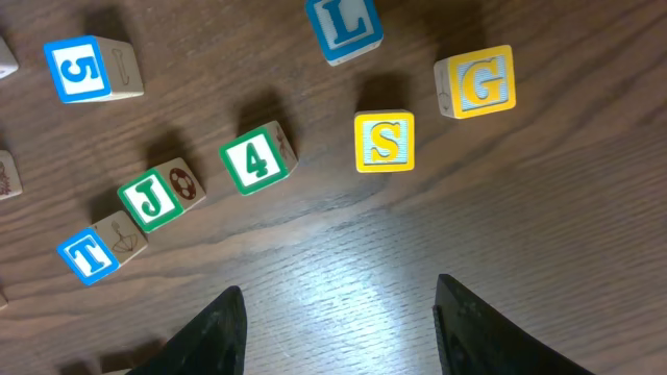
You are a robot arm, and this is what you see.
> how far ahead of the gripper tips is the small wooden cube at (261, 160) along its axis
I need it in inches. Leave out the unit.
3.8
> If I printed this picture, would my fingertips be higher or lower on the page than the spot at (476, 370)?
higher
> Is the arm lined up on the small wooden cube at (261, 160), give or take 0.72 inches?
nope
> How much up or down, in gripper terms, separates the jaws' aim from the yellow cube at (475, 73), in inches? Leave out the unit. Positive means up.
+2.1
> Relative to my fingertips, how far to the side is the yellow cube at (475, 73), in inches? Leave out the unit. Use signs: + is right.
+2.7
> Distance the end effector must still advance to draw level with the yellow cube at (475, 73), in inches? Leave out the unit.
3.9
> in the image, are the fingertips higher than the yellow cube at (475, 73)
nope
